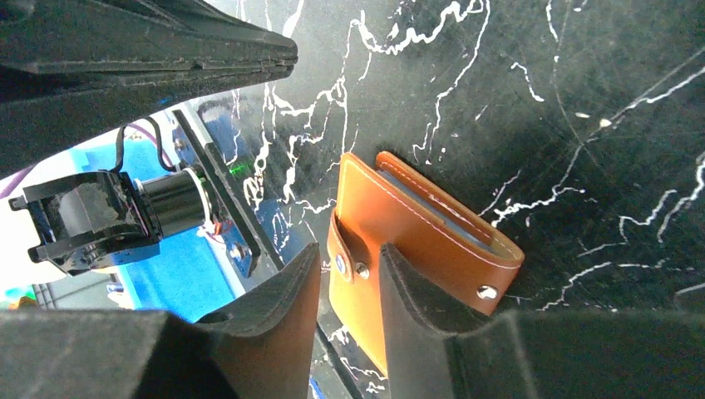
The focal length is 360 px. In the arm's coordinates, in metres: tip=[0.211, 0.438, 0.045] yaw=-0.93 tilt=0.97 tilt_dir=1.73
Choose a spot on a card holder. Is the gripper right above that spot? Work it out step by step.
Card holder: at (395, 209)
Spot straight below the gripper: (371, 238)
Offset right in the image ≈ 0.012 m
Offset up in the image ≈ 0.019 m
Image right, in the arm's axes = (cos(yaw), sin(yaw)) = (cos(-0.93), sin(-0.93)) = (0.598, -0.802)
Image up, in the arm's axes = (-sin(yaw), cos(yaw)) = (0.802, 0.598)
Move = offset right × image right + offset up × image up = 0.012 × (0.598, -0.802) + 0.019 × (0.802, 0.598) = (0.022, 0.002) m
Target = tip + move = (0.211, 0.438) + (0.022, 0.002) = (0.233, 0.440) m
Distance to move = √(0.022² + 0.002²) = 0.022 m
Lined up (within 0.02 m)? 0.022 ≥ 0.02, so no
